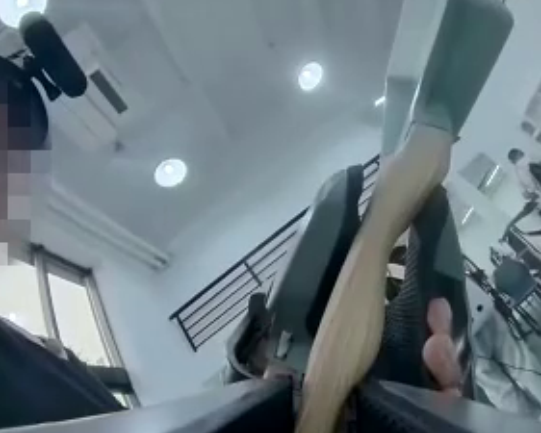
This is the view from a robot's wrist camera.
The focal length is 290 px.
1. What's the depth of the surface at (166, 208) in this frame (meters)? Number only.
5.74
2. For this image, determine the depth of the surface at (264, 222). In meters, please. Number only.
4.96
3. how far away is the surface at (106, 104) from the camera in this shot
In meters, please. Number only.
3.50
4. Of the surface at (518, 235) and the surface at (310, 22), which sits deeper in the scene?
surface at (310, 22)
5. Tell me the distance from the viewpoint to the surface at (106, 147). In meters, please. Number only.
4.50
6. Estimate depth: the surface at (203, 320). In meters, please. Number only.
4.40
